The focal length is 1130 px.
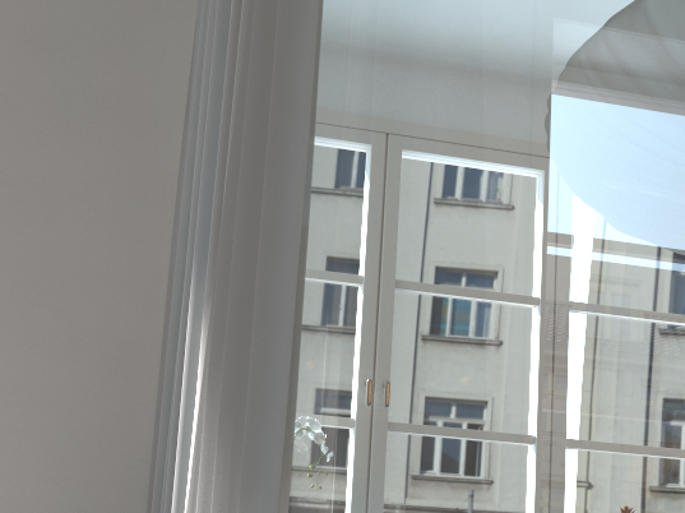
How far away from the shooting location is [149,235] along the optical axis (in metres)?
3.03

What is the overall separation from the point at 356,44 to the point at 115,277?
1.70 m

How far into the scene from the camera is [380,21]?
1.30 metres

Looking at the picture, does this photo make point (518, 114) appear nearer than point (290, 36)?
Yes

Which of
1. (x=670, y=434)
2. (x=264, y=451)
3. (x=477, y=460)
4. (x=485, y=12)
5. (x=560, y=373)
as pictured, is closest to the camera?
(x=670, y=434)

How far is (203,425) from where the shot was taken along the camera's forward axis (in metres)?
1.18

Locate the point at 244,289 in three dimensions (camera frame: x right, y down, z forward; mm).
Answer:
(-105, 35, 1216)

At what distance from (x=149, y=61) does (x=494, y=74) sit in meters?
2.41

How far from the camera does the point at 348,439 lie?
3.92ft

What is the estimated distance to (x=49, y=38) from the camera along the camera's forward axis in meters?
3.12

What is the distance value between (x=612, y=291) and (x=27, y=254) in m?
2.52

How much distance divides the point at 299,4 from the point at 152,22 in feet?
6.49

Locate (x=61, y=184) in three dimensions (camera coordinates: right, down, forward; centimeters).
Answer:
(-74, -19, 301)

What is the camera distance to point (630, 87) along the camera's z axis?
63cm

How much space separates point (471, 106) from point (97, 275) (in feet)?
7.18

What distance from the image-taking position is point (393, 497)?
99cm

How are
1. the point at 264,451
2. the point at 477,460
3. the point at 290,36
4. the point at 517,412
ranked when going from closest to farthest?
the point at 517,412, the point at 477,460, the point at 264,451, the point at 290,36

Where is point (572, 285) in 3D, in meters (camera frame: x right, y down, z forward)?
(0.14, 0.02, 0.67)

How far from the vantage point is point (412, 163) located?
108 centimetres

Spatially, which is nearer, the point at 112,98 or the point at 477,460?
the point at 477,460

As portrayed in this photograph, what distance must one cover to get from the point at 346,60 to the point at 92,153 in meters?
1.72

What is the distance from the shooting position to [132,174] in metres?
3.07

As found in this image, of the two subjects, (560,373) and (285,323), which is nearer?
(560,373)
